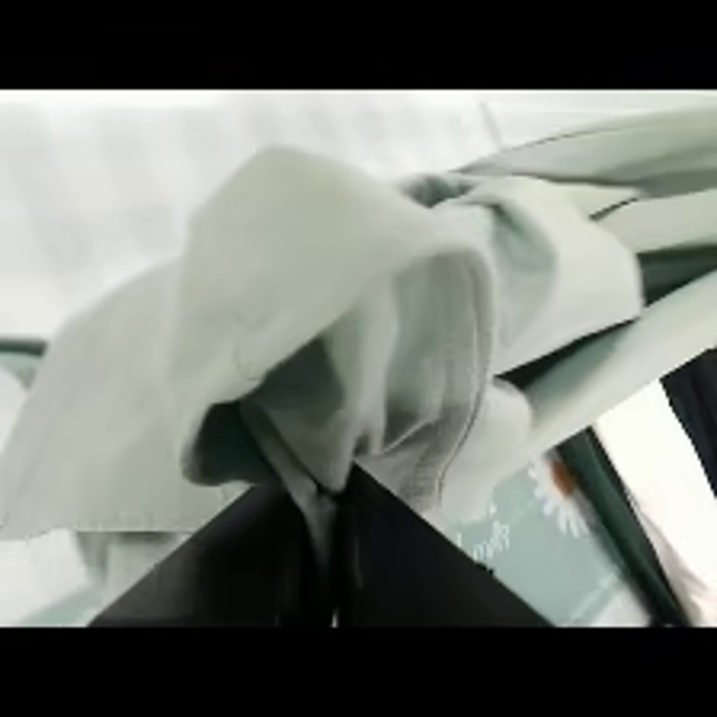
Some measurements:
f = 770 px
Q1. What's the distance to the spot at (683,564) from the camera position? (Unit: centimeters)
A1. 84.3 centimeters.

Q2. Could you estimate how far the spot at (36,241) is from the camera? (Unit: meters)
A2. 0.518 meters.

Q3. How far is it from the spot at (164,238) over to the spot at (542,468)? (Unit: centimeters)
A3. 46.0 centimeters.

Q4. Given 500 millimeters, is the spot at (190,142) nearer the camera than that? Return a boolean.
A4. False

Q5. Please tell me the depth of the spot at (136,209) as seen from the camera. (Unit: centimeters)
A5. 57.7 centimeters.

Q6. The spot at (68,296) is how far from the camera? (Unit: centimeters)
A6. 52.4 centimeters.

